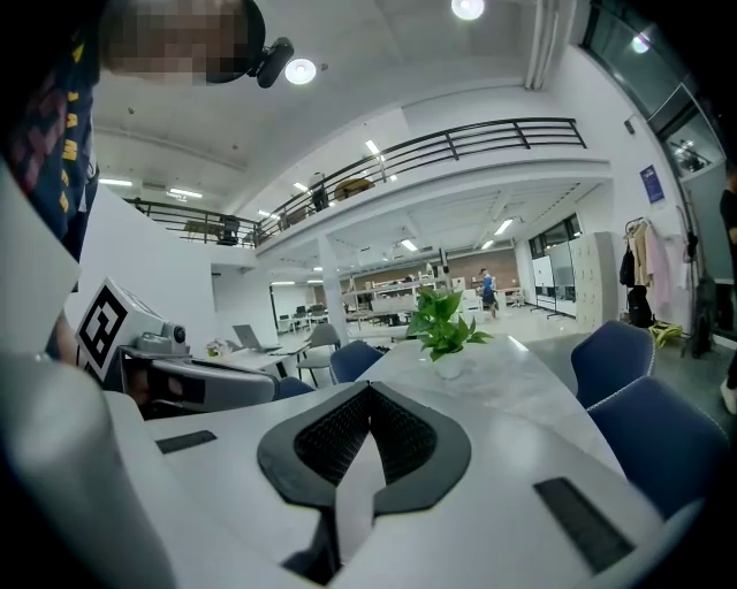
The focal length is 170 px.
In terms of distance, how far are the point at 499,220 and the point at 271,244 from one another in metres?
5.653

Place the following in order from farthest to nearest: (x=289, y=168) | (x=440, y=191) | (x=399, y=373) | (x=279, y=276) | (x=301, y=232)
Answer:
(x=279, y=276) > (x=289, y=168) > (x=301, y=232) > (x=440, y=191) > (x=399, y=373)

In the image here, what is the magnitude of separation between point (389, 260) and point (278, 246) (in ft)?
8.760

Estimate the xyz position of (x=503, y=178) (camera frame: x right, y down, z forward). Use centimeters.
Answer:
(191.8, -166.7, 182.1)

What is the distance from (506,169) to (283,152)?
193.71 inches

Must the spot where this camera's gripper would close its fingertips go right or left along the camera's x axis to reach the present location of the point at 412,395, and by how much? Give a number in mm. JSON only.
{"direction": "right", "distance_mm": 139}

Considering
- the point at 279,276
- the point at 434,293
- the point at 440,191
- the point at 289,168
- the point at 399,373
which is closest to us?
the point at 434,293

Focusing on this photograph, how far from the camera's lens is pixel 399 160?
8.902ft

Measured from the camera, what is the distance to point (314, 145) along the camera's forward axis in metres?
3.432

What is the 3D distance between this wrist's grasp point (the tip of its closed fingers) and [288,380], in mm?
560

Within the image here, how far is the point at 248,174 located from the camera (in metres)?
3.909

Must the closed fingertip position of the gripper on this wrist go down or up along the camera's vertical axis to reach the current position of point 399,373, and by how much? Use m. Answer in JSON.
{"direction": "down", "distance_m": 0.256}

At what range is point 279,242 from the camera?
358.3cm

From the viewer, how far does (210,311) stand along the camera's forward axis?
1.843 m

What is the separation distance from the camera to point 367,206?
270.9 cm

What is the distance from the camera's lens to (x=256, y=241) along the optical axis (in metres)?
4.041

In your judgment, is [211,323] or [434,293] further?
[211,323]

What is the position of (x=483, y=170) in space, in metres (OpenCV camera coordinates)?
(1.649, -1.810, 1.921)

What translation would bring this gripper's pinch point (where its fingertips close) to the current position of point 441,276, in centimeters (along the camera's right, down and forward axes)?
(110.6, -34.0, 240.1)

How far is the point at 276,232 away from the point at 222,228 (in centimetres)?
139.4

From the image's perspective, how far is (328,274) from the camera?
3218mm

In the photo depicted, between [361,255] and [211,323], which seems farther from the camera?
[361,255]

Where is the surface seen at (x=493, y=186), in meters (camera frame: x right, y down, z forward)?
(1.846, -1.618, 2.001)

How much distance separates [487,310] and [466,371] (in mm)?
5816

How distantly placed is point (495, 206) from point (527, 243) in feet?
9.240

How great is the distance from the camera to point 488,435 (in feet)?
0.820
